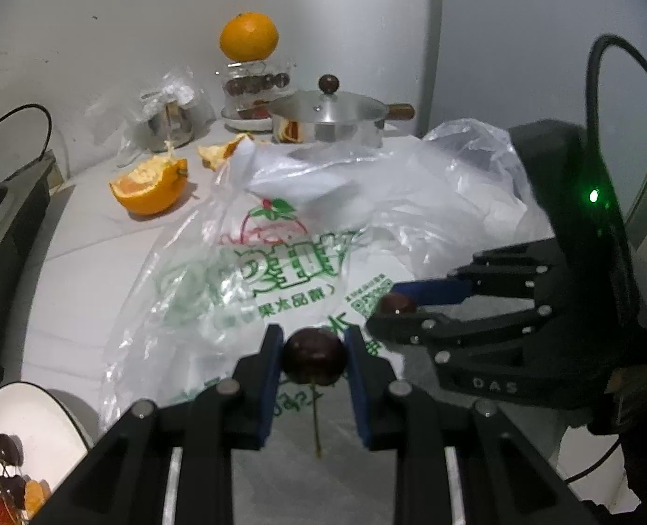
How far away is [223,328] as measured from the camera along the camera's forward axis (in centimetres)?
18.5

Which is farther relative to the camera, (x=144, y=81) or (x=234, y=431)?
(x=144, y=81)

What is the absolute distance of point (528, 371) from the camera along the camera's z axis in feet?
0.267

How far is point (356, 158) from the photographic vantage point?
0.187 m

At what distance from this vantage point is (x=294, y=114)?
0.316 meters

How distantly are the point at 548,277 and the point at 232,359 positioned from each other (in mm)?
197

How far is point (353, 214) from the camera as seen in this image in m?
0.232

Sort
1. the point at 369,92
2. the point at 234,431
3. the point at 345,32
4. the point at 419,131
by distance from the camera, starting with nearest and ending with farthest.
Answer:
the point at 234,431 → the point at 345,32 → the point at 369,92 → the point at 419,131

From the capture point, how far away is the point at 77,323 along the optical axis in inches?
6.92

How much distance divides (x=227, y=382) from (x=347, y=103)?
379 mm

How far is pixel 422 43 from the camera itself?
0.616 meters

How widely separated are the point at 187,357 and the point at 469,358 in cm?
16.5

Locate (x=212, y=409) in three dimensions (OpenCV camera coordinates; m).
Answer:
(-0.029, 0.040, 0.065)

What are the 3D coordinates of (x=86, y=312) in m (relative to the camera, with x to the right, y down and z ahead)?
(-0.207, 0.045, 0.184)

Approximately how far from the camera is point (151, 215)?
0.910 ft

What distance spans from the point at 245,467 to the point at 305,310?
116 millimetres

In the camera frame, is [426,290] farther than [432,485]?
Yes

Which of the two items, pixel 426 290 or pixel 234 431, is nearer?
pixel 234 431

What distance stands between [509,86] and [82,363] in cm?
66.5

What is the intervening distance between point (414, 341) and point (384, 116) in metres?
0.299

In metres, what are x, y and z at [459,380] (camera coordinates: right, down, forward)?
(0.058, 0.049, 0.103)

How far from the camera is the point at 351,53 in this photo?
1.838 feet

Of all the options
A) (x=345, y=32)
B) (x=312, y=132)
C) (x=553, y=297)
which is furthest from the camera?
(x=345, y=32)
